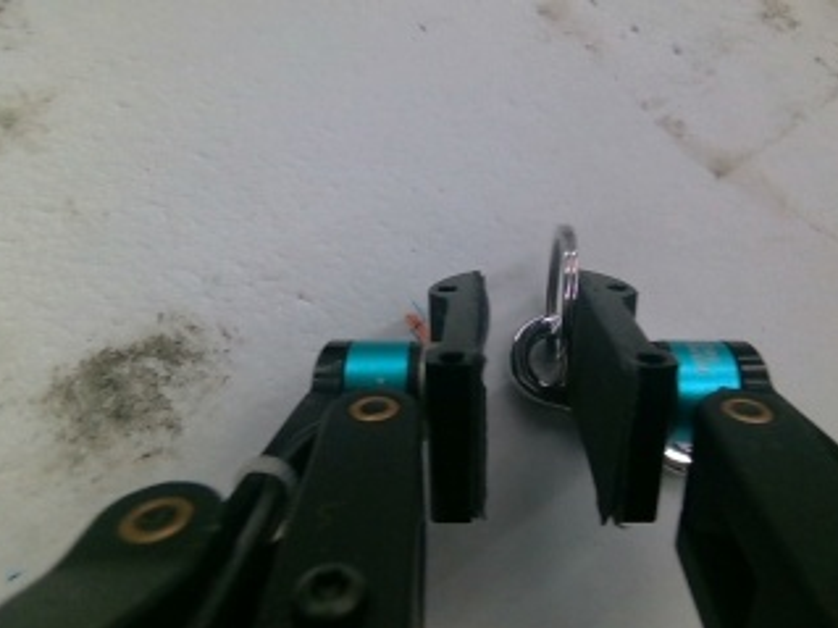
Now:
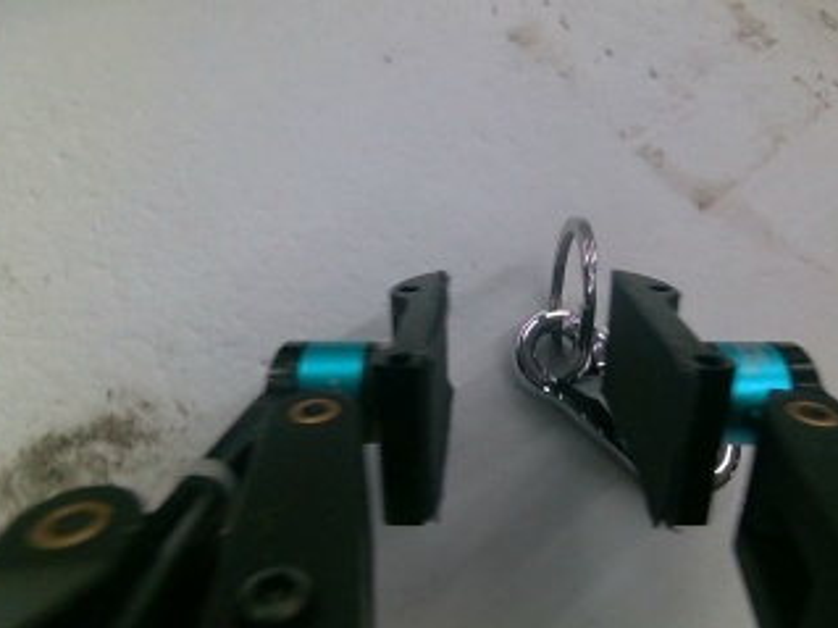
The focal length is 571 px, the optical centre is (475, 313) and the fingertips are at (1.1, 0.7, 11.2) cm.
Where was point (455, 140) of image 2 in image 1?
[485, 104]
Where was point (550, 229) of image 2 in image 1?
[571, 190]
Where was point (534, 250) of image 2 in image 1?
[556, 208]
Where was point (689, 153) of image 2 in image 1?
[708, 125]
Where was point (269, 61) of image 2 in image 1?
[312, 26]
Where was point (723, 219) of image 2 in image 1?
[739, 187]
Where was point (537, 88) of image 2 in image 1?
[564, 59]
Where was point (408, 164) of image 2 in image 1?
[440, 124]
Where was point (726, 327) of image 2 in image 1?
[737, 288]
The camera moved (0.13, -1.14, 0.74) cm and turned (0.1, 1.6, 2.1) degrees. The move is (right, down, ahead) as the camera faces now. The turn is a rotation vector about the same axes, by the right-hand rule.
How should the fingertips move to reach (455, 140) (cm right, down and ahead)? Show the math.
In image 1: (485, 104)
Lens distortion: small
With the camera's turn undone = (485, 104) rotated by (-0.1, -1.6, -2.1) degrees = (461, 105)
Parallax in y = 105 - 140 = -35 px
Pixels from centre = 105 - 313 = -208 px
Depth = (focal length × move down - pixels from centre × move ahead) / parallax = (571 × (-1.14) - (-208) × 0.74) / (-35) = (-650.94 - (-153.92)) / (-35) = -497.02 / (-35) = 14.2 cm
Right of the camera = (x - centre x) × depth / focal length = (455 - 475) × 14.2 / 571 = -0.5 cm
Down from the camera = (y - centre y) × depth / focal length = (140 - 313) × 14.2 / 571 = -4.3 cm
From the fingertips = (right, down, depth) - fingertips = (-0.5, -4.3, 14.2) - (1.1, 0.7, 11.2) = (-1.6, -5.0, 3.0) cm
If I closed now, would that point be between the fingertips? no
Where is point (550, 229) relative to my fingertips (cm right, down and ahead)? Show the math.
In image 1: (571, 190)
Lens distortion: small
With the camera's turn undone = (571, 190) rotated by (-0.1, -1.6, -2.1) degrees = (550, 188)
Parallax in y = 188 - 229 = -41 px
Pixels from centre = 188 - 313 = -125 px
Depth = (focal length × move down - pixels from centre × move ahead) / parallax = (571 × (-1.14) - (-125) × 0.74) / (-41) = (-650.94 - (-92.5)) / (-41) = -558.44 / (-41) = 13.6 cm
Right of the camera = (x - centre x) × depth / focal length = (550 - 475) × 13.6 / 571 = 1.8 cm
Down from the camera = (y - centre y) × depth / focal length = (229 - 313) × 13.6 / 571 = -2.0 cm
From the fingertips = (right, down, depth) - fingertips = (1.8, -2.0, 13.6) - (1.1, 0.7, 11.2) = (0.7, -2.7, 2.4) cm
If I closed now, would that point be between the fingertips? no
